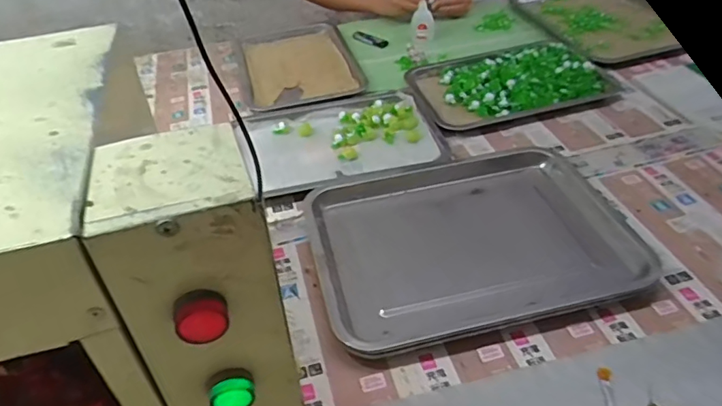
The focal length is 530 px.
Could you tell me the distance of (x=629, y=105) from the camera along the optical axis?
0.753m

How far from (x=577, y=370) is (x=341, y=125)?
480 millimetres

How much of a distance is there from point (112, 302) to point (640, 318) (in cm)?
48.0

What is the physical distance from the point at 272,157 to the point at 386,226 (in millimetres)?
224

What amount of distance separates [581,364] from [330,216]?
1.052 feet

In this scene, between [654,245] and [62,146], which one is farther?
[654,245]

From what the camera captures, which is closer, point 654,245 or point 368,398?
point 368,398

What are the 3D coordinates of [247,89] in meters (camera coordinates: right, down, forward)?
(-0.197, -0.197, 0.921)

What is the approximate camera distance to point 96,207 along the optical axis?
10.40 inches

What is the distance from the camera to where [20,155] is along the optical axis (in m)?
0.299

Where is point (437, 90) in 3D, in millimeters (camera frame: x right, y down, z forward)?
(126, -185, 874)

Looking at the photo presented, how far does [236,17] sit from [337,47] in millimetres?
1164

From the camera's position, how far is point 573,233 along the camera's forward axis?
615 mm

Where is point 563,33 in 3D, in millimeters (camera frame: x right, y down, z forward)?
(384, -322, 1004)

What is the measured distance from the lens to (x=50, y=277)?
255 mm

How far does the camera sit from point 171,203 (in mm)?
261

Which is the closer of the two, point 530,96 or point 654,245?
point 654,245

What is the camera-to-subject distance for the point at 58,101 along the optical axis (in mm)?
348

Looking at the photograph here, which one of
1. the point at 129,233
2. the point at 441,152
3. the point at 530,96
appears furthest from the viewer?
the point at 530,96

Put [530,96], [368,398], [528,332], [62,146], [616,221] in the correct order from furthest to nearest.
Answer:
[530,96]
[616,221]
[528,332]
[368,398]
[62,146]

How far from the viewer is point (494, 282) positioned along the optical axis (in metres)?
0.635

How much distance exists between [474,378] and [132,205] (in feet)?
1.169

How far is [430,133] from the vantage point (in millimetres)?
774
